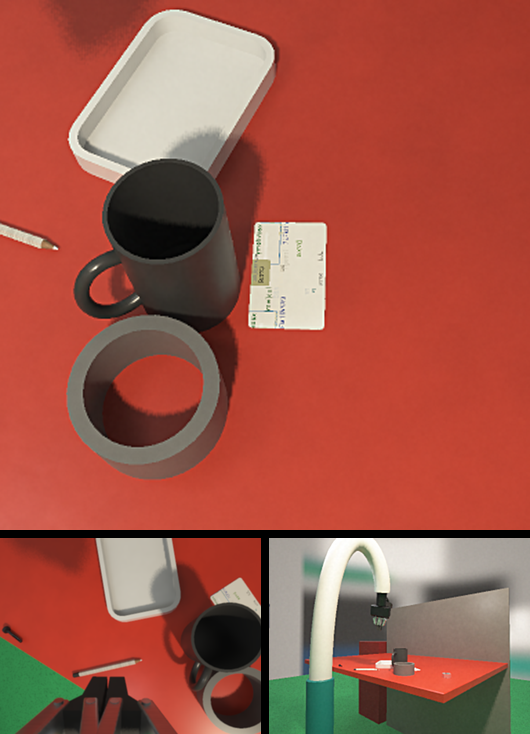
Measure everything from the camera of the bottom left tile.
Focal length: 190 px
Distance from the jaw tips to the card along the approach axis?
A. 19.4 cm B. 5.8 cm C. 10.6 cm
A.
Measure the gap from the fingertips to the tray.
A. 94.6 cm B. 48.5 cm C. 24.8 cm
C.
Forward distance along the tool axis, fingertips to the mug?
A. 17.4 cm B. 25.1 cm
A.
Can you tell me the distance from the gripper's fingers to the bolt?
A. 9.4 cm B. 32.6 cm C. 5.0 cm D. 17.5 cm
B.
